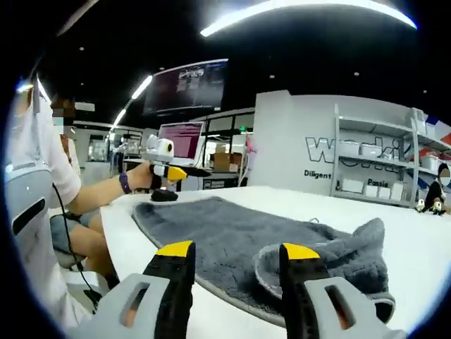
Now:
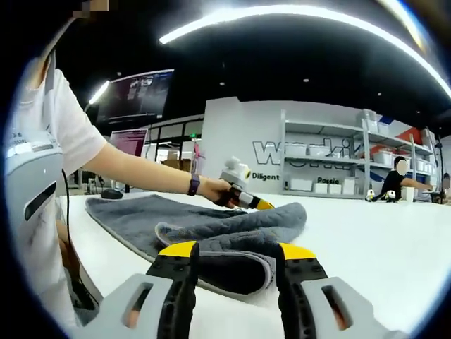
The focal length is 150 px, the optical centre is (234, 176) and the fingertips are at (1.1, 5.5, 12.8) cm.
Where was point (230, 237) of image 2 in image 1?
[345, 271]
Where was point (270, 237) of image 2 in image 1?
[382, 269]
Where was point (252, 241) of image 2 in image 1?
[367, 274]
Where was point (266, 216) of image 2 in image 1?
[362, 240]
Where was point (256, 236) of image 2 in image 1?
[370, 269]
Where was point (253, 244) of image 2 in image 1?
[368, 277]
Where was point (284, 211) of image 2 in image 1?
[374, 232]
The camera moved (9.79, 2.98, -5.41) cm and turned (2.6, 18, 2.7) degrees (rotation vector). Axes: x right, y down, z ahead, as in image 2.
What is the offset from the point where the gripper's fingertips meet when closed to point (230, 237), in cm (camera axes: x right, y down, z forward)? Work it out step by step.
Same point in image 1: (345, 271)
Lens distortion: too large to triangulate
Depth ≈ 19.9 cm
Right of the camera ≈ -0.6 cm
Down from the camera ≈ 8.7 cm
From the fingertips = (right, down, depth) − fingertips = (-0.6, 8.7, 19.9) − (1.1, 5.5, 12.8) = (-1.7, 3.2, 7.1) cm
Would the fingertips close on that exact spot? no
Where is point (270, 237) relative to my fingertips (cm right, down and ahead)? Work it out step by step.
Same point in image 1: (382, 269)
Lens distortion: too large to triangulate
Depth ≈ 18.0 cm
Right of the camera ≈ 4.7 cm
Down from the camera ≈ 8.0 cm
From the fingertips = (right, down, depth) − fingertips = (4.7, 8.0, 18.0) − (1.1, 5.5, 12.8) = (3.6, 2.5, 5.2) cm
Would the fingertips close on that exact spot? no
